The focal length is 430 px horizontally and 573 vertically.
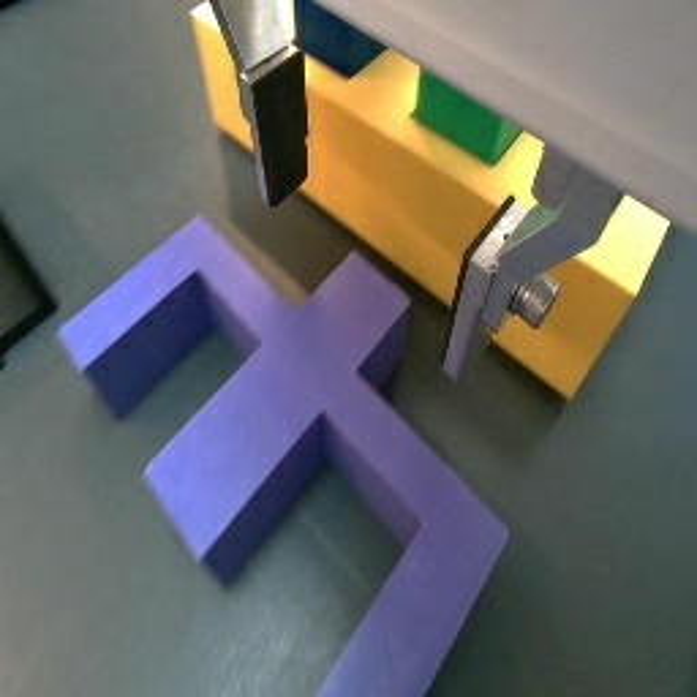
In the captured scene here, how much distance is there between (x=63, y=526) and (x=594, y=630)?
19.1 centimetres

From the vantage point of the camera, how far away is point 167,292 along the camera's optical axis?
169mm

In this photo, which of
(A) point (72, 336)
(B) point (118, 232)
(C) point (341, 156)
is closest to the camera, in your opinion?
(A) point (72, 336)

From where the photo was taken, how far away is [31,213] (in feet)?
0.78

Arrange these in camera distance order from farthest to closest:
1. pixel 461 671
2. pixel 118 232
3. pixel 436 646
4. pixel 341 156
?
pixel 118 232 → pixel 341 156 → pixel 461 671 → pixel 436 646

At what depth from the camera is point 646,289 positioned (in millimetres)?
205

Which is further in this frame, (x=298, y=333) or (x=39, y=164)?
(x=39, y=164)

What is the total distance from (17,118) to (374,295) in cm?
27.1

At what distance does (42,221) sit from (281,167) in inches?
5.99

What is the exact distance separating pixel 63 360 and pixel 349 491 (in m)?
0.14

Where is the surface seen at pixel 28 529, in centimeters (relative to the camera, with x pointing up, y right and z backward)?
(-5.1, -11.7, -15.8)

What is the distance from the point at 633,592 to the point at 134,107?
33.1 centimetres

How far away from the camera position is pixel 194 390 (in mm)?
184

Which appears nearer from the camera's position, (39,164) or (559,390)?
(559,390)

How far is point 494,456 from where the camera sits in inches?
6.63

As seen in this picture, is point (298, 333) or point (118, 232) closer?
point (298, 333)

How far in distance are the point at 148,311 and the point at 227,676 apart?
10.2 cm

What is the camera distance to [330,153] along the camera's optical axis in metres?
0.20

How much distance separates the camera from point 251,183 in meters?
0.24

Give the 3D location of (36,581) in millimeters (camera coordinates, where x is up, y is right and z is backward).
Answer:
(-62, -108, -150)

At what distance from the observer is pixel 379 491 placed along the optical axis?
0.14 metres

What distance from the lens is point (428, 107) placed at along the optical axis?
6.65 inches

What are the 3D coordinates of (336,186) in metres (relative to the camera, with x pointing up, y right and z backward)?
(0.061, -0.002, -0.213)
